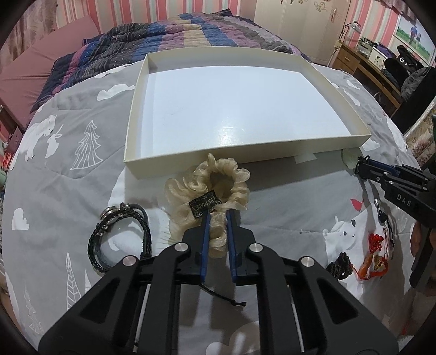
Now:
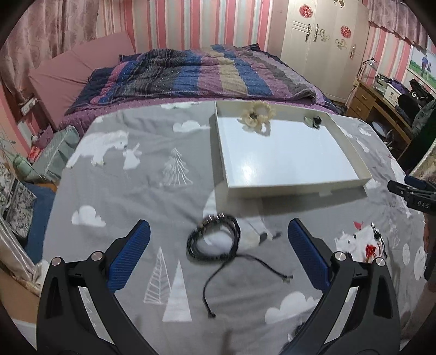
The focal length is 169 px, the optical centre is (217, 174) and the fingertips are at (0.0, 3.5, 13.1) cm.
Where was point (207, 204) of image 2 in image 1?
[115, 188]
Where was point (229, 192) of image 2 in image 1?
[126, 168]
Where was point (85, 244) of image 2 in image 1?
[20, 251]
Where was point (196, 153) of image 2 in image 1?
[113, 121]
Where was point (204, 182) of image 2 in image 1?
[115, 158]
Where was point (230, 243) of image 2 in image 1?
[139, 247]
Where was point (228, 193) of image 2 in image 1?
[129, 169]
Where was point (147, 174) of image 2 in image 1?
[61, 160]
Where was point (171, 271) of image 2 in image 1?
[81, 283]
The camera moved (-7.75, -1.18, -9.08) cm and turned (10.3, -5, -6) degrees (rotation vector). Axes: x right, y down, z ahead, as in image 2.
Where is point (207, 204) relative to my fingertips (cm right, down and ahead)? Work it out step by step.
Match in image 1: (115, 188)
Lens distortion: too large to triangulate
Depth ≈ 24.0 cm
Right of the camera = (x − centre x) × depth ÷ focal length = (207 − 217) × 24.0 ÷ 169 = -1.4 cm
Down from the camera = (y − centre y) × depth ÷ focal length = (204 − 174) × 24.0 ÷ 169 = 4.3 cm
Offset = (right, down, depth) − fingertips = (-1.4, 4.3, 24.0) − (0.0, 3.5, 13.1) = (-1.4, 0.8, 10.9) cm
Between the fingers? no
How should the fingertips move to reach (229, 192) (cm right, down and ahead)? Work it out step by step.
Match in image 1: (126, 168)
Lens distortion: noticeable, but triangulation still works here
Corrected for the turn = (126, 168) rotated by (-10.3, 5, 6) degrees = (143, 190)
Parallax in x = 143 − 229 = -86 px
Pixels from centre = 143 − 217 = -74 px
Depth = (focal length × move right − pixels from centre × move ahead) ÷ parallax = (169 × (-7.75) − (-74) × (-9.08)) ÷ (-86) = (-1309.75 − 671.92) ÷ (-86) = -1981.67 ÷ (-86) = 23.0 cm
Right of the camera = (x − centre x) × depth ÷ focal length = (229 − 217) × 23.0 ÷ 169 = 1.6 cm
Down from the camera = (y − centre y) × depth ÷ focal length = (192 − 174) × 23.0 ÷ 169 = 2.4 cm
Offset = (right, down, depth) − fingertips = (1.6, 2.4, 23.0) − (0.0, 3.5, 13.1) = (1.6, -1.1, 9.9) cm
Between the fingers? no
